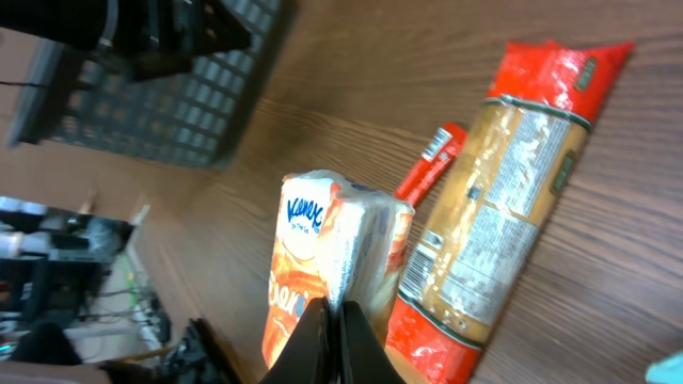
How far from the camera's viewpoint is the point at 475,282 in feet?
0.840

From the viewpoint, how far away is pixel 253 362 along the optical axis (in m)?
0.440

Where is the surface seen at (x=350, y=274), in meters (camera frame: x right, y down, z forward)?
(0.003, 0.022, 0.092)

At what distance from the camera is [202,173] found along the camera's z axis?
67.1 cm

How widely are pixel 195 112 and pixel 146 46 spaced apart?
0.755 ft

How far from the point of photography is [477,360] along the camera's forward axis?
0.861 feet

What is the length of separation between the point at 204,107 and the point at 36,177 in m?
0.426

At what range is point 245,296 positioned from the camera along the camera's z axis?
19.01 inches

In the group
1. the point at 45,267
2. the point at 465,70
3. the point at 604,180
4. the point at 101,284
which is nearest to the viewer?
the point at 604,180

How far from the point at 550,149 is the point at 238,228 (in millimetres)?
432

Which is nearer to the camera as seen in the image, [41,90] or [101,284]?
[41,90]

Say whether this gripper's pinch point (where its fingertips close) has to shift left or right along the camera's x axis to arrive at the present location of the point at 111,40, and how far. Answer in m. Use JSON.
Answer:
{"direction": "left", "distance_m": 0.189}

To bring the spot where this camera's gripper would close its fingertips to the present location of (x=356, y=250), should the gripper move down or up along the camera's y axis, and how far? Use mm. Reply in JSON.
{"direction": "up", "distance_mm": 19}

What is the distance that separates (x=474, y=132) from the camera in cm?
29.0

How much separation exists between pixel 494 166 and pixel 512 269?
7.7cm

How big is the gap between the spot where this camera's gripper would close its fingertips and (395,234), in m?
0.029

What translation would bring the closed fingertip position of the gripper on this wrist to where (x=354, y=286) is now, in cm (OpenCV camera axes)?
(0.5, -0.9, 0.0)

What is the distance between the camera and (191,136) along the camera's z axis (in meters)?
0.532

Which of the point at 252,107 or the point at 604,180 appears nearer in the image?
the point at 604,180

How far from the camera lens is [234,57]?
0.534 meters

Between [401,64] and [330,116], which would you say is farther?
[330,116]

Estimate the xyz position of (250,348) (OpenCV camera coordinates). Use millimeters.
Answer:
(-115, 206, 450)

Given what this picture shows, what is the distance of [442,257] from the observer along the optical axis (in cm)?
27.7

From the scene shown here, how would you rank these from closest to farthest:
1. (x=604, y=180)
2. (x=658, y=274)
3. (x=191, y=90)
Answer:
1. (x=658, y=274)
2. (x=604, y=180)
3. (x=191, y=90)

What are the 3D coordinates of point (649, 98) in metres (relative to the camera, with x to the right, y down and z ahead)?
(0.218, -0.064, 0.240)

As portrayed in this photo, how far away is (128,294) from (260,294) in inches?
117.62

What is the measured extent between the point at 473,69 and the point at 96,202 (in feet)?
2.626
